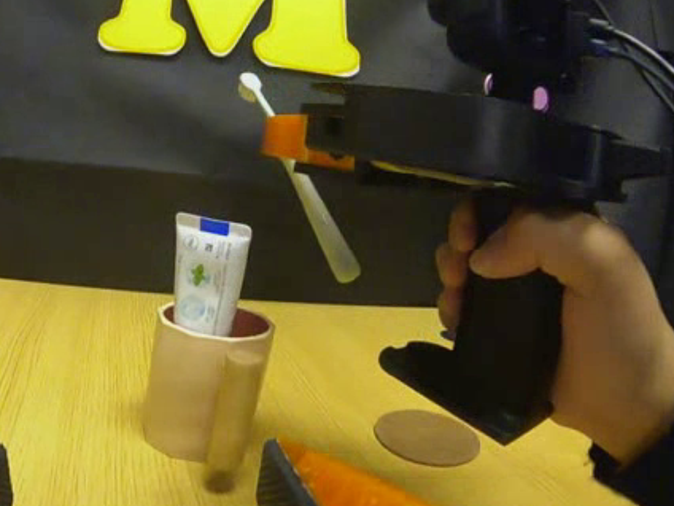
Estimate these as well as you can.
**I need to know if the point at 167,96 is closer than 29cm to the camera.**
No

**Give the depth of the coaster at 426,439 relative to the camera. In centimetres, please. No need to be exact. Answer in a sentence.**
The distance from the camera to the coaster at 426,439 is 38cm.

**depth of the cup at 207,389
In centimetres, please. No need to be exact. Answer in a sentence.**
In camera coordinates, the cup at 207,389 has a depth of 27cm.

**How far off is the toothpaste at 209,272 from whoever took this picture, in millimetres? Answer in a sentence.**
Seen from the camera, the toothpaste at 209,272 lies at a depth of 269mm.

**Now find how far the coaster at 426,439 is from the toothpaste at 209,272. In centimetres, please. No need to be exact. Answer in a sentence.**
The distance from the toothpaste at 209,272 to the coaster at 426,439 is 24cm.

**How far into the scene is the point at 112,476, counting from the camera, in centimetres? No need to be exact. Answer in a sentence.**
The point at 112,476 lies at roughly 24cm from the camera.

